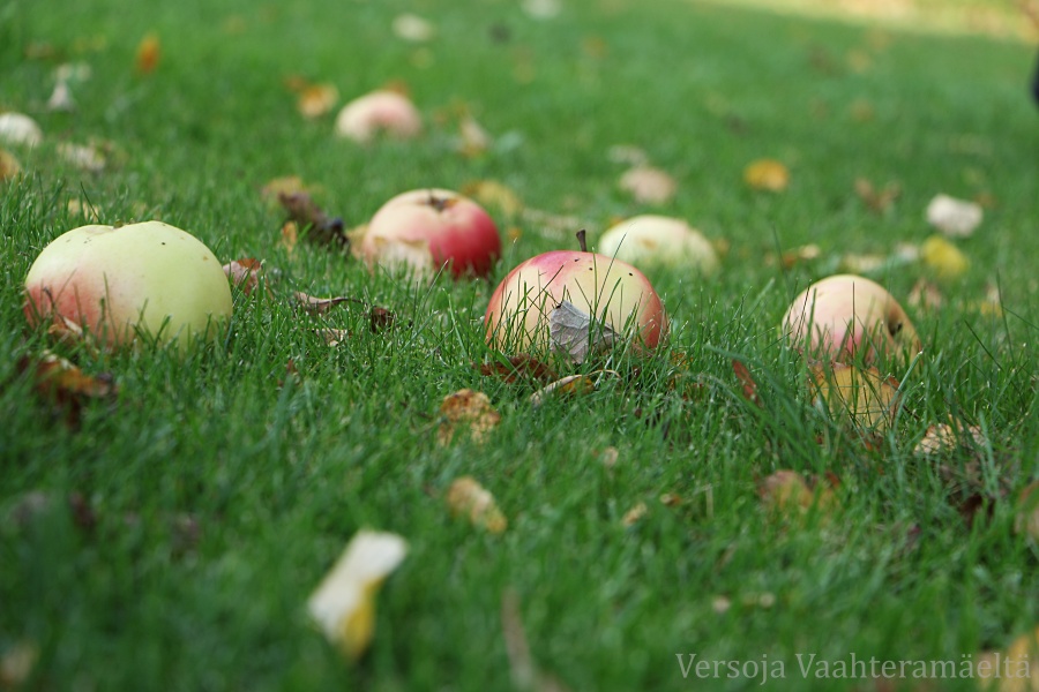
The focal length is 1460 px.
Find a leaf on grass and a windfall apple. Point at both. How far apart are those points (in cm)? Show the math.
Leaf on grass: pixel (356, 589), depth ≈ 41.0 cm
Windfall apple: pixel (127, 284), depth ≈ 52.9 cm
Gap across the image ≈ 13.2 cm
Depth gap = 52.9 − 41.0 = 11.9 cm
Total distance = √(gap across the image² + depth gap²) = √(13.2² + 11.9²) = 17.8 cm
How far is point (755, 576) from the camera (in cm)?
45.9
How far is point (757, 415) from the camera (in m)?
0.536
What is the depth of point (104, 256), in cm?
53.0
